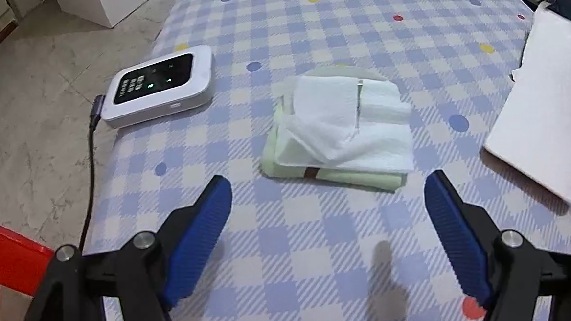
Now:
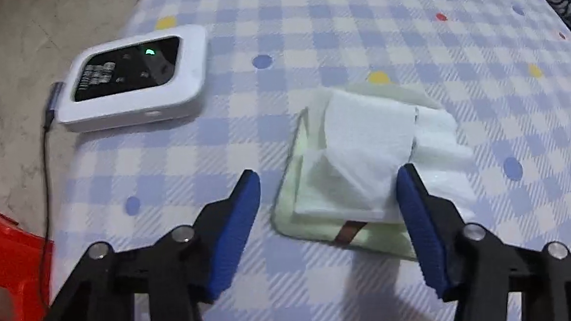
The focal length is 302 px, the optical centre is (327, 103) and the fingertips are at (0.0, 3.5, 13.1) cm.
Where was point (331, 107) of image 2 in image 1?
[297, 87]
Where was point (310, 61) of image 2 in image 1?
[288, 62]
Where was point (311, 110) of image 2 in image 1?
[285, 93]
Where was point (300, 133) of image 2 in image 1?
[278, 108]
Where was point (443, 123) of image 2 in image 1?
[387, 89]
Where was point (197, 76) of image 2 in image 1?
[206, 77]
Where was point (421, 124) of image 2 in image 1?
[366, 90]
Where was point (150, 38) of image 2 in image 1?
[170, 57]
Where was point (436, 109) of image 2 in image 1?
[381, 80]
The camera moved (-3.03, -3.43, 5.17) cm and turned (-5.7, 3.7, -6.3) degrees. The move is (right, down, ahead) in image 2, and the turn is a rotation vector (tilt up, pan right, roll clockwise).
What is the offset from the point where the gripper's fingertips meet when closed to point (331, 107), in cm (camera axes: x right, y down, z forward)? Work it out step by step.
Match in image 1: (297, 87)
Lens distortion: small
Corrected for the turn = (297, 87) rotated by (5.7, -3.7, 6.3) degrees = (280, 52)
Parallax in y = 52 - 107 = -55 px
Pixels from centre = 52 - 103 = -51 px
Depth = (focal length · move down - pixels from centre · move ahead) / parallax = (302 · (-3.43) - (-51) · 5.17) / (-55) = (-1035.86 - (-263.67)) / (-55) = -772.19 / (-55) = 14.0 cm
Right of the camera = (x - centre x) · depth / focal length = (331 - 327) · 14.0 / 302 = 0.2 cm
Down from the camera = (y - centre y) · depth / focal length = (107 - 103) · 14.0 / 302 = 0.2 cm
From the fingertips = (right, down, depth) - fingertips = (0.2, 0.2, 14.0) - (0.0, 3.5, 13.1) = (0.2, -3.3, 0.9) cm
Between the fingers? no
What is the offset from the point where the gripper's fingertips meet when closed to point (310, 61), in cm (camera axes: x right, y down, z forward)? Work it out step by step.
Match in image 1: (288, 62)
Lens distortion: small
Corrected for the turn = (288, 62) rotated by (5.7, -3.7, 6.3) degrees = (274, 25)
Parallax in x = 274 - 310 = -36 px
Pixels from centre = 274 - 327 = -53 px
Depth = (focal length · move right - pixels from centre · move ahead) / parallax = (302 · (-3.03) - (-53) · 5.17) / (-36) = (-915.06 - (-274.01)) / (-36) = -641.05 / (-36) = 17.8 cm
Right of the camera = (x - centre x) · depth / focal length = (310 - 327) · 17.8 / 302 = -1.0 cm
Down from the camera = (y - centre y) · depth / focal length = (61 - 103) · 17.8 / 302 = -2.5 cm
From the fingertips = (right, down, depth) - fingertips = (-1.0, -2.5, 17.8) - (0.0, 3.5, 13.1) = (-1.0, -6.0, 4.7) cm
Between the fingers? no
